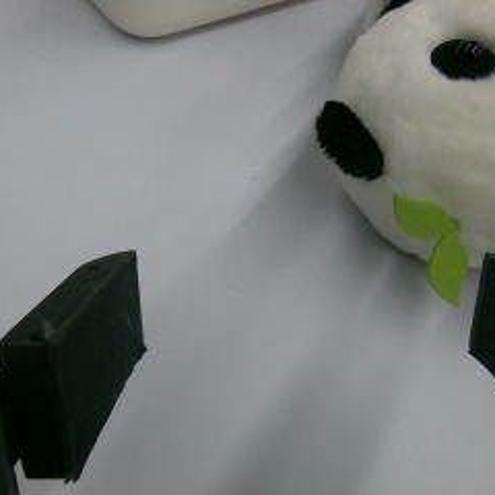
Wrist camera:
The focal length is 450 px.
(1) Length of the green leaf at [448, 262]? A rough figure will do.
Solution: 27 millimeters.
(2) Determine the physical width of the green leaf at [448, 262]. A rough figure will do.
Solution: 17 millimeters.
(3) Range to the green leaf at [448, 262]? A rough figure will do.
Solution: 187 millimeters.
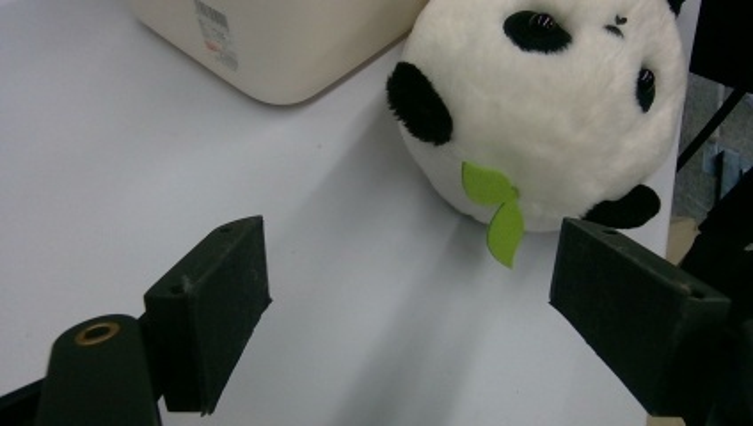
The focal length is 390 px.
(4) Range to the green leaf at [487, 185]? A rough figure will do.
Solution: 163 millimeters.
